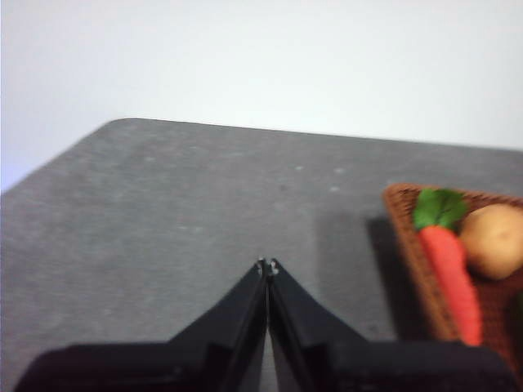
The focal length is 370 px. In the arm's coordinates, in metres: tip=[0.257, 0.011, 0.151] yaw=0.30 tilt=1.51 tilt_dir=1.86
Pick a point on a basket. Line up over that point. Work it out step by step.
Basket: at (409, 245)
Where the gripper would land: below the image
Error right in the image ≈ 0.123 m
Error up in the image ≈ 0.151 m
Image right, in the arm's axes = (cos(yaw), sin(yaw)) = (cos(0.30), sin(0.30)) = (0.955, 0.296)
Image up, in the arm's axes = (-sin(yaw), cos(yaw)) = (-0.296, 0.955)
Move = error right · image right + error up · image up = 0.123 · (0.955, 0.296) + 0.151 · (-0.296, 0.955) = (0.073, 0.181) m
New position = tip + move = (0.257, 0.011) + (0.073, 0.181) = (0.330, 0.192) m
Distance to move = √(0.073² + 0.181²) = 0.195 m
Lined up before moving (within 0.02 m)? 0.195 ≥ 0.02, so no
